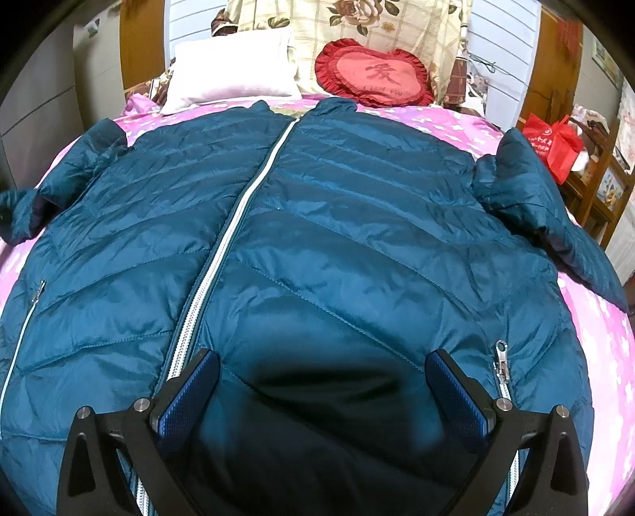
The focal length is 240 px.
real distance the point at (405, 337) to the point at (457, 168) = 27.2 cm.
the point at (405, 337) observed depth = 10.8 cm.
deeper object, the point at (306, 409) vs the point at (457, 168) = The point at (457, 168).
